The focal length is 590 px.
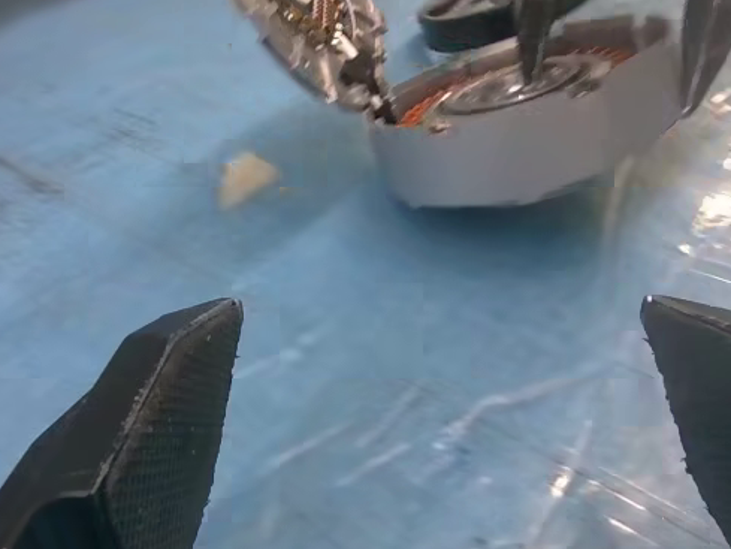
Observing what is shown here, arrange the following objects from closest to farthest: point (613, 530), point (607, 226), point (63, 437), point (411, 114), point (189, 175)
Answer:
point (63, 437) < point (613, 530) < point (607, 226) < point (411, 114) < point (189, 175)

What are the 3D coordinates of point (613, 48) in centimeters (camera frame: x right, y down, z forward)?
(7.8, -7.1, 18.1)

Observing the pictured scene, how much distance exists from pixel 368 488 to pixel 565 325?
6.5 centimetres

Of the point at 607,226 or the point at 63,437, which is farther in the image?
the point at 607,226

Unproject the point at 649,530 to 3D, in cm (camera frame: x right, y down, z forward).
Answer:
(5.5, 5.0, 11.3)

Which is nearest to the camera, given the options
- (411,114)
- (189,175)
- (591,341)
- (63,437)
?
(63,437)

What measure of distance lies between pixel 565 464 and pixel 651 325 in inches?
1.66

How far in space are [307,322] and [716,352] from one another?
0.353ft

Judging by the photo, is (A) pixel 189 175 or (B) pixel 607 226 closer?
(B) pixel 607 226

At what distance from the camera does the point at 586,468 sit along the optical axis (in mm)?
123

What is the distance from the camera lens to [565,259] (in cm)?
16.6

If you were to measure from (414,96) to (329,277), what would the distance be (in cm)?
7.5

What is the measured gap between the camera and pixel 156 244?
0.669 ft

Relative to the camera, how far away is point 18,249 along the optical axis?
0.21m

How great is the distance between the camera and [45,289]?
0.20m

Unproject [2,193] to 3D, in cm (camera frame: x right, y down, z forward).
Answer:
(-15.2, -3.4, 24.6)

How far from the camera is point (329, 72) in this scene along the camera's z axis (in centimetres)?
17.6

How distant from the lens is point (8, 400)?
0.538 ft

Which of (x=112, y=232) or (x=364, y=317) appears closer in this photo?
(x=364, y=317)

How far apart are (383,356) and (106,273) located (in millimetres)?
104

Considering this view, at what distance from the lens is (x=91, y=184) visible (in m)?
0.24

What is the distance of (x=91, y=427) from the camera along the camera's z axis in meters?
0.07

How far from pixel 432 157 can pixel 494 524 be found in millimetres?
94
